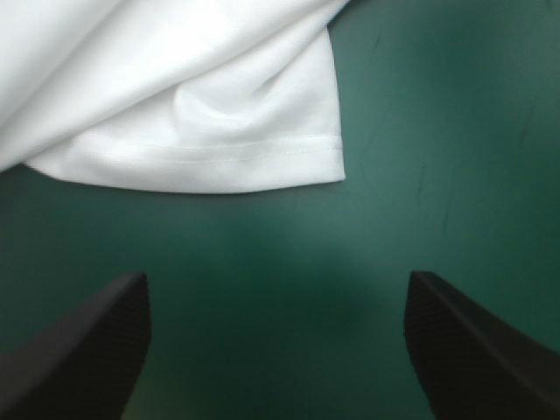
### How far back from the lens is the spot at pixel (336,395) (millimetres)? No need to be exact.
186 millimetres

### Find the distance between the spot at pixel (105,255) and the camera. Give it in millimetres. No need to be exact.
186 millimetres

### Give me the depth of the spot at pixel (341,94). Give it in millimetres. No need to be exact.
198 millimetres

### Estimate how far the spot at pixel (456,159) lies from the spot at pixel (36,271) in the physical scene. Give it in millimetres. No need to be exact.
190 millimetres

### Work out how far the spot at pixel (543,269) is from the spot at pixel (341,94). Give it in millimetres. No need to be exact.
119 millimetres

